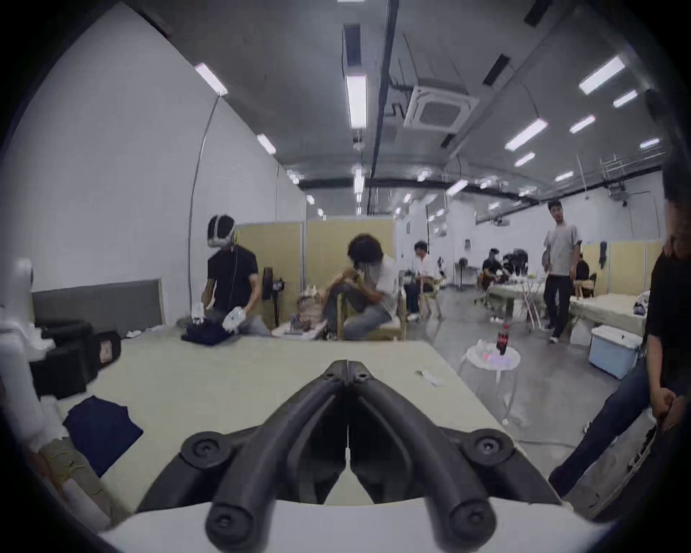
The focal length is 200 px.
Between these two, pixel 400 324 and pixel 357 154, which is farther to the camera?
pixel 357 154

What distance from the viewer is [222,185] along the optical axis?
2.113 meters

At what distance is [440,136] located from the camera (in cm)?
563.0

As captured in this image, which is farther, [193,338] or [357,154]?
[357,154]

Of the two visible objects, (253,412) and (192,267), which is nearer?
(253,412)

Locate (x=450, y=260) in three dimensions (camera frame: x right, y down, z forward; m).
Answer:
(4.117, -0.632, 7.399)

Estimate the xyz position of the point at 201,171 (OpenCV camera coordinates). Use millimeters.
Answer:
(-1574, -1146, 1684)

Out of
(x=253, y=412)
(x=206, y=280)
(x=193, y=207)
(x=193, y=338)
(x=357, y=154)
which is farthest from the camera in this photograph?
(x=357, y=154)

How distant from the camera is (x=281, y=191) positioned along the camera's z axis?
4.214 meters

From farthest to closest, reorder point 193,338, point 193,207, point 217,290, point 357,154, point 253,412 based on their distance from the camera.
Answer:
point 357,154
point 193,207
point 217,290
point 193,338
point 253,412

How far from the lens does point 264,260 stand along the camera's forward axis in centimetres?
218.1

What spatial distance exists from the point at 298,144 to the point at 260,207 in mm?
4738

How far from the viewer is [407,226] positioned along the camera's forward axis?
24.915 feet

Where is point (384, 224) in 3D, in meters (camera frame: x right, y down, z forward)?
(0.413, -0.549, 2.078)

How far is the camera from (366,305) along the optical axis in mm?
1743

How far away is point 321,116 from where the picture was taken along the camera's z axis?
4849 millimetres

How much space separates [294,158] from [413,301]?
7.166 metres

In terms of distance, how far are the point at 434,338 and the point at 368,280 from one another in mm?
1403

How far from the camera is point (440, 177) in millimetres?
6869

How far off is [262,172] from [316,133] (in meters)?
3.891

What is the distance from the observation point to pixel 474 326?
2.701m

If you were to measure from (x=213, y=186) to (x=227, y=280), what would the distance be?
4.482 feet

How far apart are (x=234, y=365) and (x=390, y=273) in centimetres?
133.9
